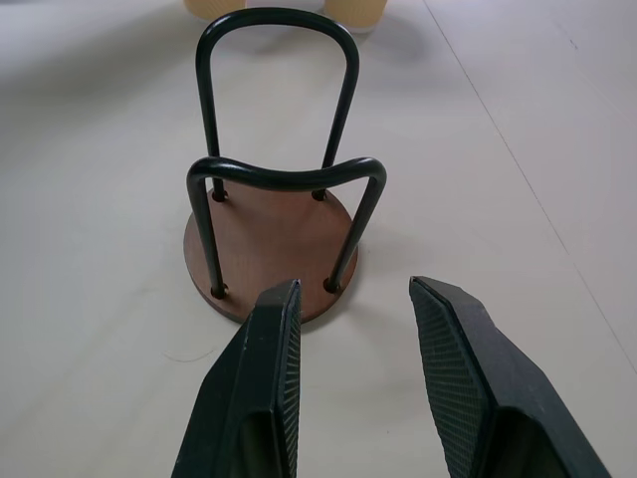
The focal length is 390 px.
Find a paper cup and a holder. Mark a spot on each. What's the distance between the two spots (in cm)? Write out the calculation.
Paper cup: pixel (359, 15), depth ≈ 35.2 cm
Holder: pixel (282, 233), depth ≈ 22.7 cm
Difference across the image ≈ 20.8 cm
Depth difference = 35.2 - 22.7 = 12.5 cm
Straight-line distance = √(difference across the image² + depth difference²) = √(20.8² + 12.5²) = 24.3 cm
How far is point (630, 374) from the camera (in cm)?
24.5
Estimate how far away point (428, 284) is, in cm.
9.1
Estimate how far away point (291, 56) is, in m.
0.328
